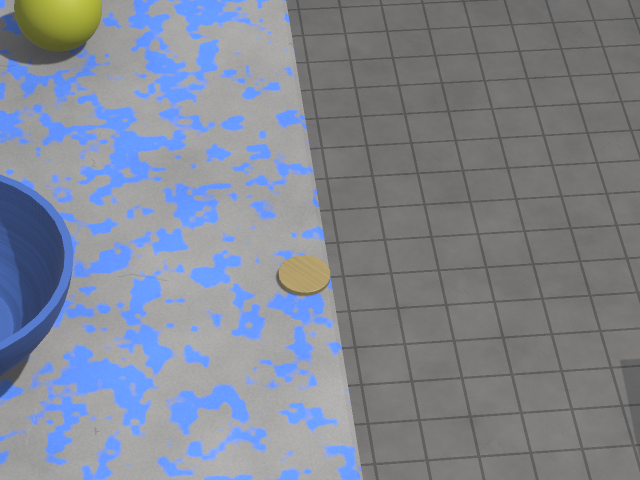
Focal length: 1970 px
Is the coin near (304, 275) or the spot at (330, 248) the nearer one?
the coin near (304, 275)
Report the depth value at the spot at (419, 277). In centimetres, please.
187.6 cm
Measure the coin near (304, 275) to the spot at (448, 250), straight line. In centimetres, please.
119.6 cm
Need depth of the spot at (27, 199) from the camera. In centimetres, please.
69.1 cm
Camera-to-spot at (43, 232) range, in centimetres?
69.0 cm
